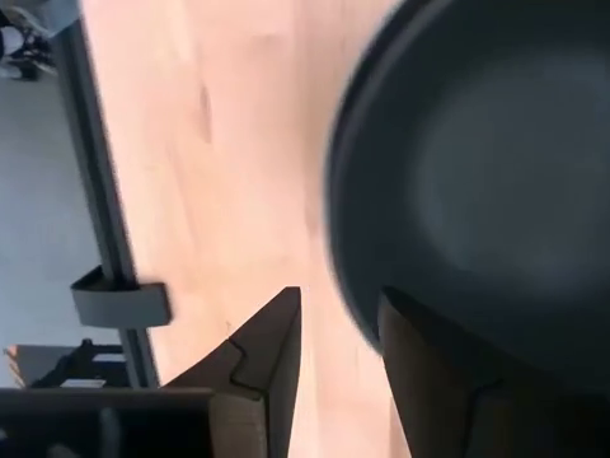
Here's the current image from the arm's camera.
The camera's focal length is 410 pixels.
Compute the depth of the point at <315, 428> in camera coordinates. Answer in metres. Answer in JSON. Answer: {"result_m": 0.263}
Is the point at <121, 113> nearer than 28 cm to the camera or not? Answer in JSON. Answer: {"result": true}
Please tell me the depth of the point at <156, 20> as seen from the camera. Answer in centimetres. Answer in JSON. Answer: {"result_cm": 19.0}
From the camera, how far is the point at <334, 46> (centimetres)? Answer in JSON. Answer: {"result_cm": 18.6}
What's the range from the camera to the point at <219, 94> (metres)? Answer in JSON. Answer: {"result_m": 0.199}
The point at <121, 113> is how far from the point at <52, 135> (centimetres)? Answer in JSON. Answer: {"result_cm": 115.6}
